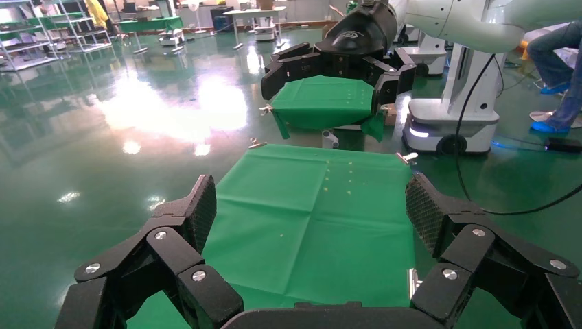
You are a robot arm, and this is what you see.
Which of the cloth located at x=309, y=206 and the surface at x=278, y=284 is at the greater distance from the camera?
the cloth located at x=309, y=206
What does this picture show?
A robot gripper's view of a cloth-covered table in a large indoor workspace, with another robot arm and gripper facing it and shelves and tables in the background.
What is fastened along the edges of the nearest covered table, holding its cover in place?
Metal clips
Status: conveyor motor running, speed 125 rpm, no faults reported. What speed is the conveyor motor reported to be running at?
125 rpm
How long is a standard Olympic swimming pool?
50 metres
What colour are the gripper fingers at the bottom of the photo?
Black
